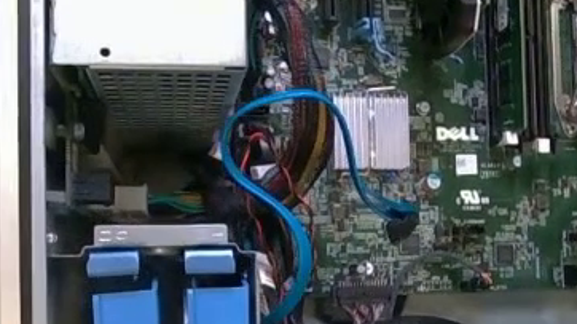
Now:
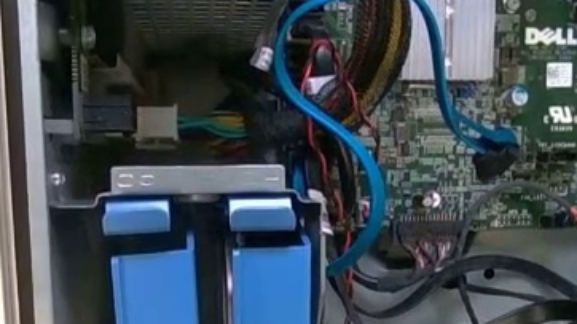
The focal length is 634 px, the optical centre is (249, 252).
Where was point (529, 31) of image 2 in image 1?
[439, 129]
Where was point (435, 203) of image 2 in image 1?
[369, 271]
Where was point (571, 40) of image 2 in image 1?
[474, 137]
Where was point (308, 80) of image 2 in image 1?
[252, 167]
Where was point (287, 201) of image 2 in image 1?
[229, 252]
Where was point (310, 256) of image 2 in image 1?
[247, 294]
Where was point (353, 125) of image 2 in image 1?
[291, 203]
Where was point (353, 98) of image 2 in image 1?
[288, 181]
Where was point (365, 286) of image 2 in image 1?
out of view
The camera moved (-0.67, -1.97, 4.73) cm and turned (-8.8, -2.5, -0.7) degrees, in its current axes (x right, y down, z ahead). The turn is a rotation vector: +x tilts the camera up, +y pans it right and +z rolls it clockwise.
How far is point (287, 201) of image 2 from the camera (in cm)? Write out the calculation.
Same point in image 1: (229, 252)
Lens distortion: small
With the camera's turn undone = (229, 252) rotated by (8.8, 2.5, 0.7) degrees = (257, 154)
Parallax in y = 154 − 201 = -47 px
Pixels from centre = 154 − 252 = -98 px
Depth = (focal length × move down − pixels from centre × move ahead) ÷ parallax = (634 × (-1.97) − (-98) × 4.73) ÷ (-47) = (-1248.98 − (-463.54)) ÷ (-47) = -785.44 ÷ (-47) = 16.7 cm
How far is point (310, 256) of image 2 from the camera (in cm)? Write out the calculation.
Same point in image 1: (247, 294)
Lens distortion: small
With the camera's turn undone = (247, 294) rotated by (8.8, 2.5, 0.7) degrees = (275, 197)
Parallax in y = 197 − 256 = -59 px
Pixels from centre = 197 − 252 = -55 px
Depth = (focal length × move down − pixels from centre × move ahead) ÷ parallax = (634 × (-1.97) − (-55) × 4.73) ÷ (-59) = (-1248.98 − (-260.15)) ÷ (-59) = -988.83 ÷ (-59) = 16.8 cm
